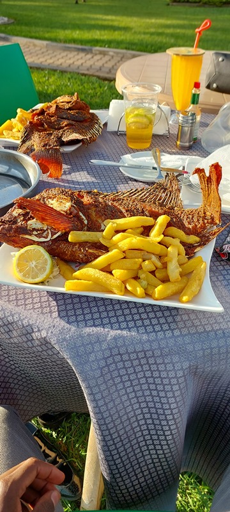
**Question:** How far does the camera sit from the drinking glass with lemon at (140,112)?
A. 67cm
B. 36cm
C. 126cm
D. 19cm
**Answer:** C

**Question:** How far does the camera sit from the glass of orange juice at (184,75)?
A. 135cm
B. 193cm
C. 95cm
**Answer:** A

**Question:** How far does the camera sit from the black shoe at (60,463)?
A. 211cm
B. 33cm
C. 61cm
D. 113cm
**Answer:** D

